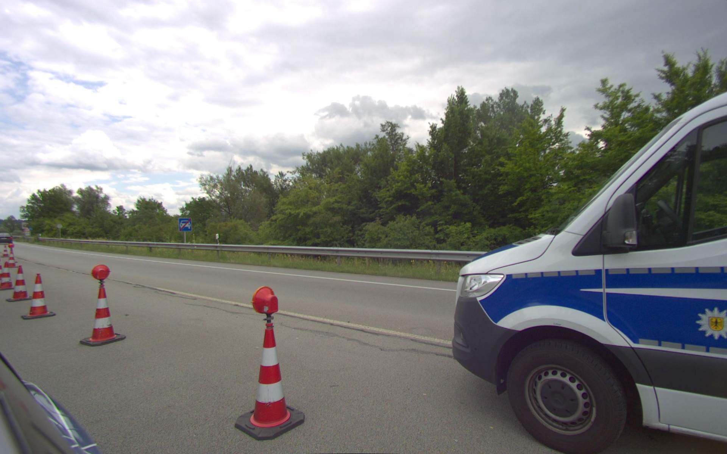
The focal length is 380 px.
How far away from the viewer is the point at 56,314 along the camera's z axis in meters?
6.84

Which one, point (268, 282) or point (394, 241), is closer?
point (268, 282)

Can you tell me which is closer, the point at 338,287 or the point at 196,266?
the point at 338,287

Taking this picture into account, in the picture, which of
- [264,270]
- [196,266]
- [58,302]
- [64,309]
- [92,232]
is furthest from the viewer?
[92,232]

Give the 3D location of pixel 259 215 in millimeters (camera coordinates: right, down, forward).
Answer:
(-14183, -1509, 54730)

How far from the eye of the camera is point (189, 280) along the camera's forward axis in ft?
37.9

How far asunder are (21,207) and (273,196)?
46.0 metres

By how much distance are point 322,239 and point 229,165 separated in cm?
3906

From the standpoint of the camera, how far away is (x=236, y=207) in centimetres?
5122

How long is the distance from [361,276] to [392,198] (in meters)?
8.32

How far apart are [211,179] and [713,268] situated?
5198 cm

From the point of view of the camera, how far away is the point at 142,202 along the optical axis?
198ft

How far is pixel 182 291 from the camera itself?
30.8 ft

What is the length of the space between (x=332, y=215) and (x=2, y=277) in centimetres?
1354

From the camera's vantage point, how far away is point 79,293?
9.26m

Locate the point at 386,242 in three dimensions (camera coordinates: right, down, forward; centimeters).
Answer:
(120, 72, 1624)

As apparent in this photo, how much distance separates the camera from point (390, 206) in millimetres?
19005

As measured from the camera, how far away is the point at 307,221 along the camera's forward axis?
67.9 ft

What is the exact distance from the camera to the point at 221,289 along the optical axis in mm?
9734

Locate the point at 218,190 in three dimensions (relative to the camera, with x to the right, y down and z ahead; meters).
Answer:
(-18.37, -4.46, 49.84)

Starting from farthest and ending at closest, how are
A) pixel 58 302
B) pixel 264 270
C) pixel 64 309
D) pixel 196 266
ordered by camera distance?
1. pixel 196 266
2. pixel 264 270
3. pixel 58 302
4. pixel 64 309

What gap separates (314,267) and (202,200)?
40121 mm

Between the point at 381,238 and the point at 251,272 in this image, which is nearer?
the point at 251,272
